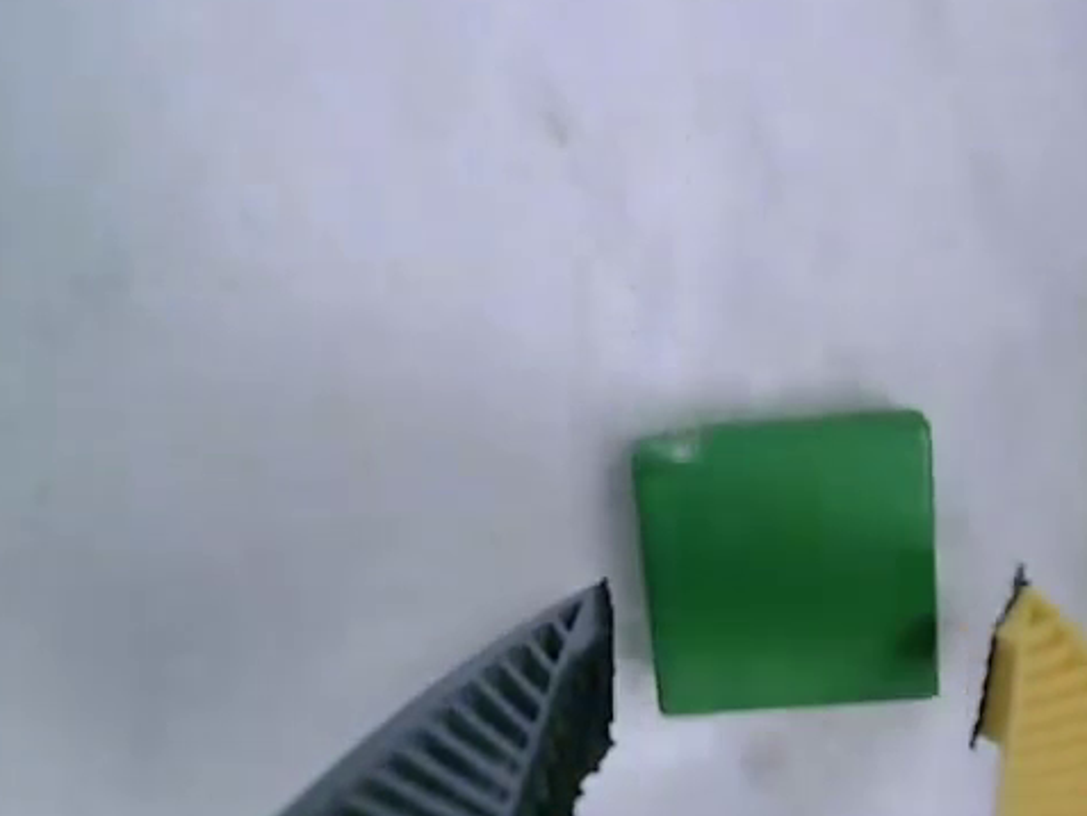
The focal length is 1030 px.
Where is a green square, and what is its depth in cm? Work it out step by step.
Pixel: (787, 559)
Edge pixels: (639, 572), (935, 552)
Span in pixels = sqrt((935 - 639)**2 + (572 - 552)**2) = 297 px
Physical span ~ 3.6 cm
Depth = focal length * physical span / span in pixels = 1030 * 3.6 / 297 = 12.5 cm
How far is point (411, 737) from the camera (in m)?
0.10
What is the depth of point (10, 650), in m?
0.14
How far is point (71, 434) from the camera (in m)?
0.13
